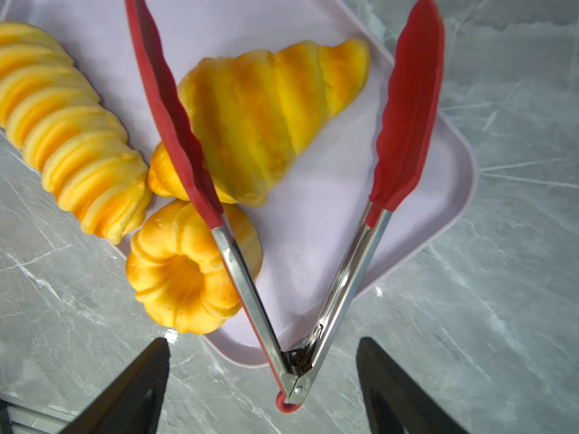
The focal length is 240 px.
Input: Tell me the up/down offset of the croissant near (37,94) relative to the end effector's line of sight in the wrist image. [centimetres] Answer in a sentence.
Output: Looking through the wrist camera, the vertical separation between the gripper's forward line and the croissant near (37,94) is 8.2 cm up.
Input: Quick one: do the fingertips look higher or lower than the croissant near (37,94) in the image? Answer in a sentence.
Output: In the image, the fingertips appear lower than the croissant near (37,94).
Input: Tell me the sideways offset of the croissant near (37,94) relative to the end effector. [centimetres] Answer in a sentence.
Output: The off-center distance of the croissant near (37,94) from the gripper centerline is 13.8 cm left.
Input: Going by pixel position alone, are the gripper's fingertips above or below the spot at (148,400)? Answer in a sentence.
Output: In the image, the gripper's fingertips are above the spot at (148,400).
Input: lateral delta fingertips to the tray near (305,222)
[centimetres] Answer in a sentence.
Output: For the fingers to line up with the tray near (305,222), the hand should shift 2.9 cm right.
